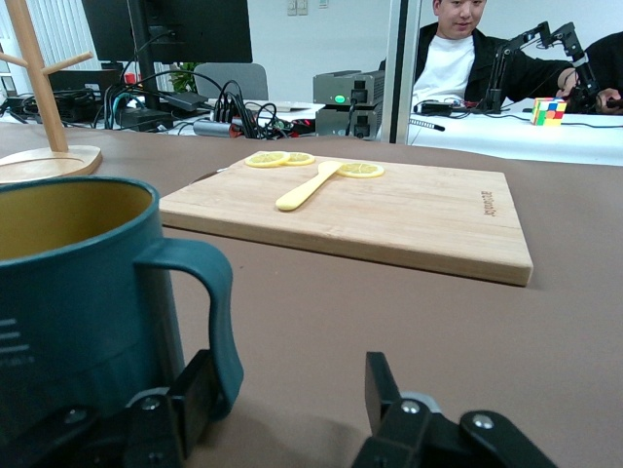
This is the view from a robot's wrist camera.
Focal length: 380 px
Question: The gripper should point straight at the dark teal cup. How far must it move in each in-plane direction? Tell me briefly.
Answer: Correction is 2.1 in left and 1.5 in up.

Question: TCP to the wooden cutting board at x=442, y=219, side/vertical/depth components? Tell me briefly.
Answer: I'd say 4.7 in right, 2.5 in up and 6.6 in forward.

